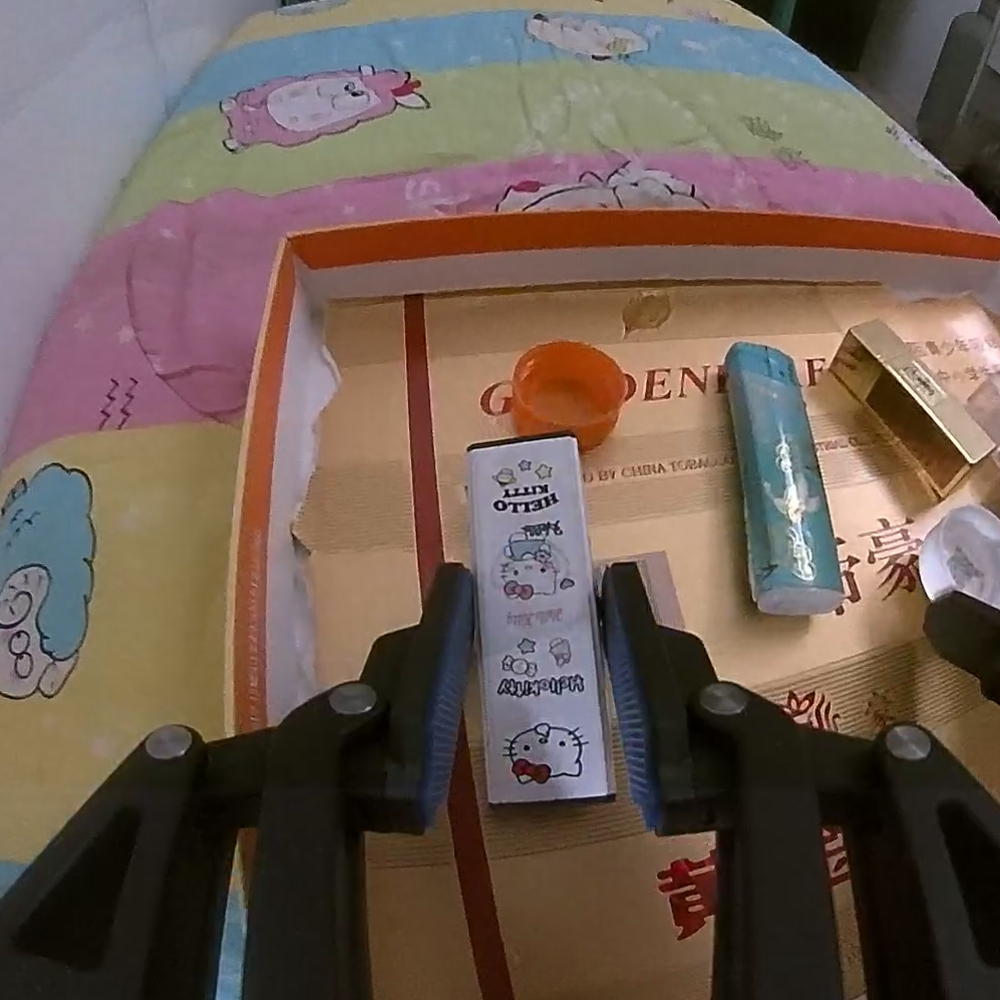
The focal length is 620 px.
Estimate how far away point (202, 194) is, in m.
0.238
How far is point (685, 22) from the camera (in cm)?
42.9
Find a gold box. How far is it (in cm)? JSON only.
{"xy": [915, 419], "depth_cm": 16.2}
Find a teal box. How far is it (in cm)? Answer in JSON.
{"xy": [779, 489], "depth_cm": 14.4}
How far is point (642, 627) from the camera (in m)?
0.097
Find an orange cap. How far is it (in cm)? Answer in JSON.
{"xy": [566, 394], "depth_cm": 16.7}
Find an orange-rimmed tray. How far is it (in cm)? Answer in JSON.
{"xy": [649, 234], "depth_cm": 18.8}
